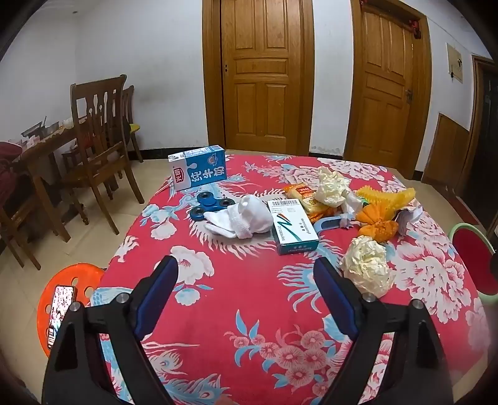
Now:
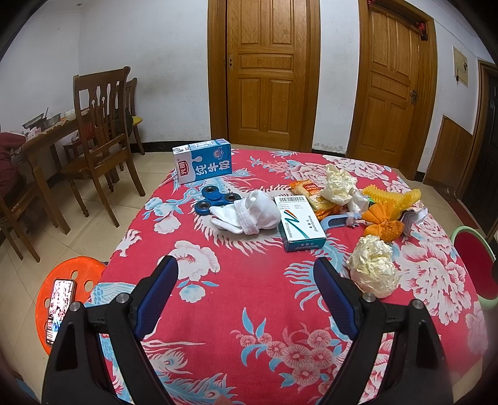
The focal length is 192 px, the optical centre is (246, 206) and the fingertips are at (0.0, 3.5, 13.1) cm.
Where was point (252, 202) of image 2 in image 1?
[244, 207]
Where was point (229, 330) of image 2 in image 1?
[223, 332]
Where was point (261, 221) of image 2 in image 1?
[253, 225]
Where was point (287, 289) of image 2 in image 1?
[280, 291]
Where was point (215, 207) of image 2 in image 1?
[209, 212]
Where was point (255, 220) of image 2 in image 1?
[247, 224]
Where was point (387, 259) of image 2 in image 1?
[381, 259]
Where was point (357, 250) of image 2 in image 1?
[350, 251]
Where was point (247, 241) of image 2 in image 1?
[241, 245]
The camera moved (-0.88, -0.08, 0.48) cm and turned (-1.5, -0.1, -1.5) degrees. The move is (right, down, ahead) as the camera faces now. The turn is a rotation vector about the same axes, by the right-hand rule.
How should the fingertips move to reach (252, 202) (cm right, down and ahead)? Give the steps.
Same point in image 1: (244, 207)
Lens distortion: small
Without the rotation = (244, 207) rotated by (1.5, 0.1, 1.5) degrees = (244, 202)
Parallax in x = 244 - 252 = -8 px, too small to triangulate
Depth ≈ 22.2 cm
Right of the camera = (x - centre x) × depth / focal length = (252 - 246) × 22.2 / 192 = 0.7 cm
Down from the camera = (y - centre y) × depth / focal length = (202 - 206) × 22.2 / 192 = -0.5 cm
Offset = (right, down, depth) - fingertips = (0.7, -0.5, 22.2) - (0.0, 3.5, 13.1) = (0.7, -4.0, 9.1) cm
Between the fingers? no
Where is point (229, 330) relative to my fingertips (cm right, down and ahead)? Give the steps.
Same point in image 1: (223, 332)
Lens distortion: too large to triangulate
Depth ≈ 14.7 cm
Right of the camera ≈ -1.5 cm
Down from the camera ≈ 11.3 cm
Offset = (right, down, depth) - fingertips = (-1.5, 11.3, 14.7) - (0.0, 3.5, 13.1) = (-1.5, 7.8, 1.6) cm
Between the fingers? no
